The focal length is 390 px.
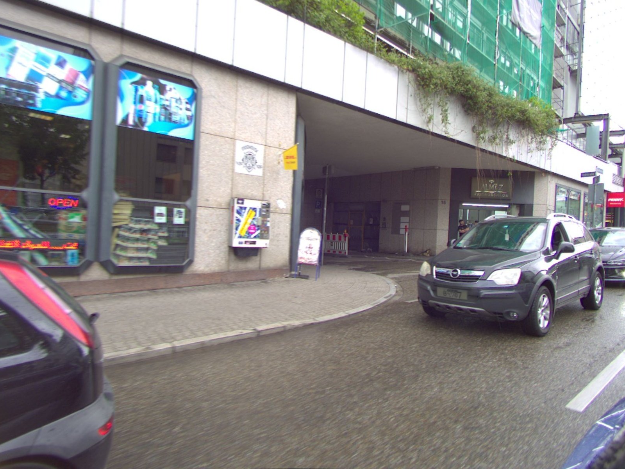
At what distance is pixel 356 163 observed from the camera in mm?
19889

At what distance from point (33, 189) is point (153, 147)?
14.9ft

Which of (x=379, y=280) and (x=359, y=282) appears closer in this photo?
(x=359, y=282)

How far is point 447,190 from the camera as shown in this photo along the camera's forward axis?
1920 centimetres

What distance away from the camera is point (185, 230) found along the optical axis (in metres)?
7.73

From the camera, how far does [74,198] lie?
21.2 ft

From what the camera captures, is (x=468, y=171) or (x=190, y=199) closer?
(x=190, y=199)

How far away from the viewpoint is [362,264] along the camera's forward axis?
48.9 ft

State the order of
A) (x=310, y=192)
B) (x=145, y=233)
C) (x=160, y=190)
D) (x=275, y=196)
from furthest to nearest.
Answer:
(x=310, y=192) > (x=160, y=190) > (x=275, y=196) > (x=145, y=233)

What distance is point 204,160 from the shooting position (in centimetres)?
808

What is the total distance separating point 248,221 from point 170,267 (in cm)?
190

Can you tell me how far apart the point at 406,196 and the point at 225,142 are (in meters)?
14.0

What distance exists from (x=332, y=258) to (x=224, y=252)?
9.09 metres

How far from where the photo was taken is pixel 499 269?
5.54 meters

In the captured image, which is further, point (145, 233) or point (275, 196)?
point (275, 196)

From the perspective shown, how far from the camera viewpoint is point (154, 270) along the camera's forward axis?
7.44m

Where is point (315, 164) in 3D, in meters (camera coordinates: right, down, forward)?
(0.16, -3.61, 20.83)

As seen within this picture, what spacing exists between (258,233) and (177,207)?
1.86m

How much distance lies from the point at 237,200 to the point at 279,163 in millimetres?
1594

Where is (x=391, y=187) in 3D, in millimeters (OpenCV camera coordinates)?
(4262, -2445, 21234)

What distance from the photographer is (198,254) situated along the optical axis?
26.4 ft

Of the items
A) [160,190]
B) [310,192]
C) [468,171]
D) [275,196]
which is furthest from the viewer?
[310,192]

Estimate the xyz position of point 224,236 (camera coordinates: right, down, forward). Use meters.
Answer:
(-1.94, 0.04, 8.42)
